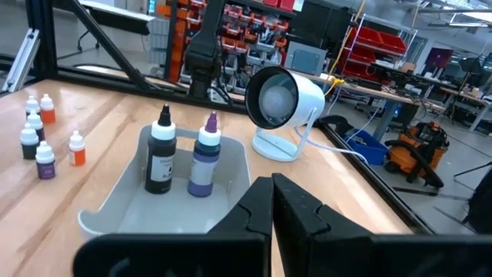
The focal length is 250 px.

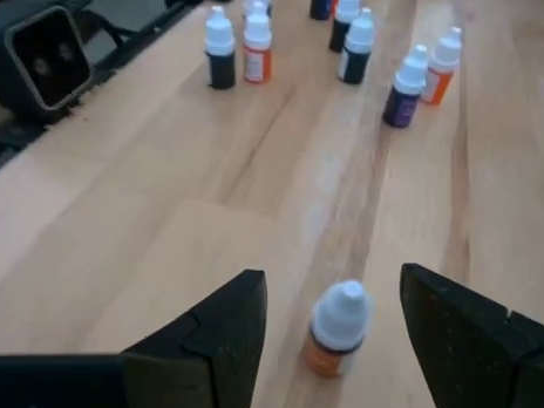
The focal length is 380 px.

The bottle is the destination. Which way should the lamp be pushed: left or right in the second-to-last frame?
left
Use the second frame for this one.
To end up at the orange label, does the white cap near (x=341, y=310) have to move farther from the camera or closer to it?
farther
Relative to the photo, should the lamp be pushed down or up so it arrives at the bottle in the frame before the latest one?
down
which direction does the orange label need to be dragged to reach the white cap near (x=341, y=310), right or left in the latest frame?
right
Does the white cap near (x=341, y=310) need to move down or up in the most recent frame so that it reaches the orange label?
up
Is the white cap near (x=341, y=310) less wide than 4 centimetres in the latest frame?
Yes.
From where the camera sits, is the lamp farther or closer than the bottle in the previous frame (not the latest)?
farther
